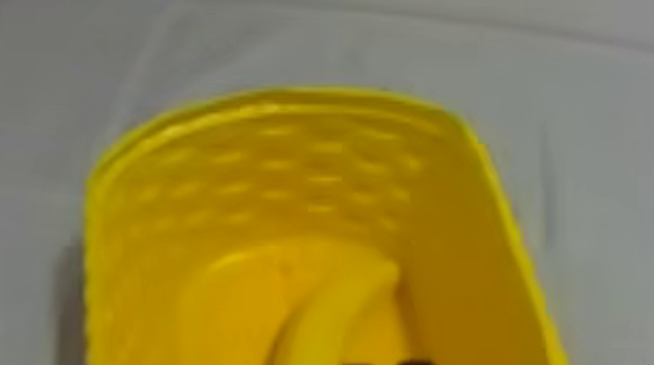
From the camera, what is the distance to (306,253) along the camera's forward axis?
19.12 inches

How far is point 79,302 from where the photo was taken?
1.563 feet

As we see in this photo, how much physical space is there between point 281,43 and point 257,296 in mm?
239

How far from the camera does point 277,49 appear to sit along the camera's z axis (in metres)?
0.630

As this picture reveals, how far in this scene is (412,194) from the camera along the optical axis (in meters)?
0.445

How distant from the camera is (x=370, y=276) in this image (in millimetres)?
474

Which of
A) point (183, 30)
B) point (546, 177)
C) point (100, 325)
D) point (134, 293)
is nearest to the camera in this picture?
point (100, 325)

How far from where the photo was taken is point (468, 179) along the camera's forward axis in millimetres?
397

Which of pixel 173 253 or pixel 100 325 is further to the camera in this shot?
pixel 173 253

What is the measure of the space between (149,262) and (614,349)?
10.72 inches

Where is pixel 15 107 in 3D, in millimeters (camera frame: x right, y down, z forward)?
(-235, -59, 588)

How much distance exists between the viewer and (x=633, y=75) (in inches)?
24.45

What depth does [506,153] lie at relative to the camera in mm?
564

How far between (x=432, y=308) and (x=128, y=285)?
0.524ft

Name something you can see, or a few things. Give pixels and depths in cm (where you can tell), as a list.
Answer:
- basket [164,264]: 44.8 cm
- banana [332,346]

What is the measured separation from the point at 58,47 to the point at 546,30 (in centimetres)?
39.4

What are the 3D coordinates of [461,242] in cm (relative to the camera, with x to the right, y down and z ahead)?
(6.7, 3.0, 40.3)

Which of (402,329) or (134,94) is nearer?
(402,329)
